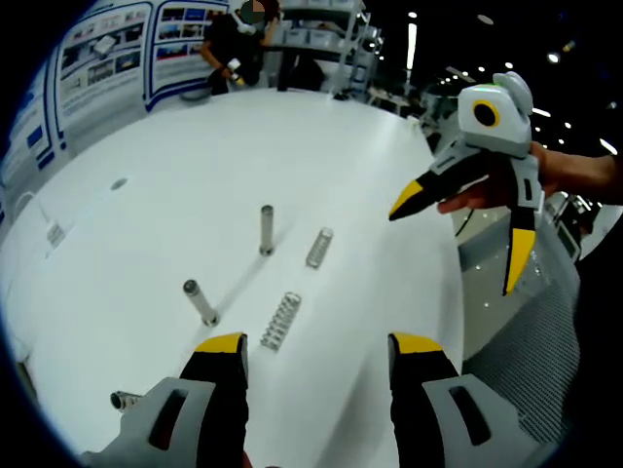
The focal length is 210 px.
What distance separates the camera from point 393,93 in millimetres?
4249

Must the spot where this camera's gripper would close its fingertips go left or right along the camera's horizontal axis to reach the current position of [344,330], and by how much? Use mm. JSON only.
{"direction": "right", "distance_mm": 23}

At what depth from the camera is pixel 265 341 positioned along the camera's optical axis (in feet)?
0.492

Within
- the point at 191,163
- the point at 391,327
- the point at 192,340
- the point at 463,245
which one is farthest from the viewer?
the point at 191,163

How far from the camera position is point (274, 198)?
28.2cm

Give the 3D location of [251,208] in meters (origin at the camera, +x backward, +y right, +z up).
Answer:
(-0.259, -0.082, 0.040)

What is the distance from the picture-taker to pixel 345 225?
0.879 ft

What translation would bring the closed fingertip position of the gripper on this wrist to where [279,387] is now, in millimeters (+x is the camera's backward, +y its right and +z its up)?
(-11, -30, -55)

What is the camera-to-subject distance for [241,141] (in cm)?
40.6

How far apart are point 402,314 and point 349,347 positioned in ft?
0.227

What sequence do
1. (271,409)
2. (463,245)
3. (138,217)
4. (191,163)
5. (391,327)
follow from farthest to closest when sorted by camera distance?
(191,163), (463,245), (138,217), (391,327), (271,409)

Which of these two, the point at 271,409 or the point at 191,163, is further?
the point at 191,163

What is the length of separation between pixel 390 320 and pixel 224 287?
0.539ft

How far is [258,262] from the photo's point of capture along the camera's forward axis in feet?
0.672

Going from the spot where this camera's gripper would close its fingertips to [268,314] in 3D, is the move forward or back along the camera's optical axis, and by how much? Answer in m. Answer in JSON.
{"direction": "forward", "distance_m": 0.054}

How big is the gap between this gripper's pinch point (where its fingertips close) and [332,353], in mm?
55

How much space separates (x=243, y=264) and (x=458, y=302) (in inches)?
10.27

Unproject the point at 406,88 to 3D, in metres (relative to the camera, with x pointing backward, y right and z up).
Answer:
(-4.161, 2.529, 4.151)

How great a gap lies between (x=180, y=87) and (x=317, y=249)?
7.917 ft

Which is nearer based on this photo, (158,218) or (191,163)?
(158,218)

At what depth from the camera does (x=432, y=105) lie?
4432mm

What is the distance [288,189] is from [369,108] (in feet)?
4.111

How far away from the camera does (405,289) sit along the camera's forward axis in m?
0.213

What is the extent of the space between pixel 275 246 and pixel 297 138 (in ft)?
1.128

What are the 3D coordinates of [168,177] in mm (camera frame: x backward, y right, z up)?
(-279, -250, 104)

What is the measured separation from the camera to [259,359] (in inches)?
5.51

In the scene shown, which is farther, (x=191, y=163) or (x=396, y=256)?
(x=191, y=163)
